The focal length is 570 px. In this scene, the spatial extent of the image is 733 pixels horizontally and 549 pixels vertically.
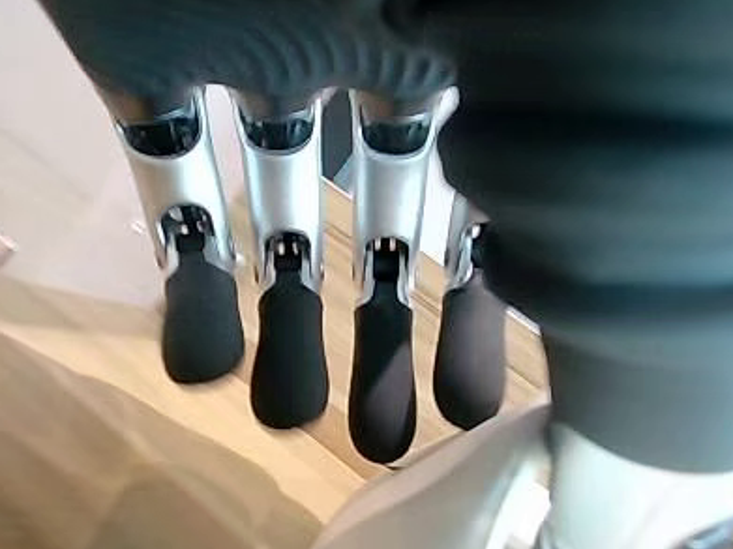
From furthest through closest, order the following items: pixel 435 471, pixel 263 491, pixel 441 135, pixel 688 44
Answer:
pixel 263 491 > pixel 435 471 > pixel 441 135 > pixel 688 44

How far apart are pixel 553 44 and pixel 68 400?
7.0cm

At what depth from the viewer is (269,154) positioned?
4.77 inches

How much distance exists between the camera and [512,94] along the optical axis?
0.054m

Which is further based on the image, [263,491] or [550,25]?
[263,491]

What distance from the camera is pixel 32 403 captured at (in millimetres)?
69

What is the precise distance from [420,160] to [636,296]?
6.6 cm

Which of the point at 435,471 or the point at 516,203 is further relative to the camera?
the point at 435,471

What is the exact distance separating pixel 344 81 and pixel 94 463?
0.060m

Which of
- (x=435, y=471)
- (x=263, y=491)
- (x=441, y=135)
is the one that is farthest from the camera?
(x=263, y=491)

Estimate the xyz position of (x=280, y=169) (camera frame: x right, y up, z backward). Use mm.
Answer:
(-18, 22, -123)

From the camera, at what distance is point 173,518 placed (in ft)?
0.212

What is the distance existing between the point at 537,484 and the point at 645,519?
1.3 cm

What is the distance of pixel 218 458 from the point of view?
0.084 meters

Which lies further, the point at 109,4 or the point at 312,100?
the point at 312,100

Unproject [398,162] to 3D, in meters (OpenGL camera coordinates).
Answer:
(0.006, 0.021, -0.112)

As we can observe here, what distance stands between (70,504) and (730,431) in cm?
6.8

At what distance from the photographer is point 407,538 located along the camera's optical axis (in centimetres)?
7.4

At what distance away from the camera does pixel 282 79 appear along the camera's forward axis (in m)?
0.083

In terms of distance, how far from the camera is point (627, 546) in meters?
0.067

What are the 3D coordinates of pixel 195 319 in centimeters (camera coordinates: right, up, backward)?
(-3.6, -0.9, -11.5)

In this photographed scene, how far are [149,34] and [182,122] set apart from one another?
0.034 m

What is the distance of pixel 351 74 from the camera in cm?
7.9
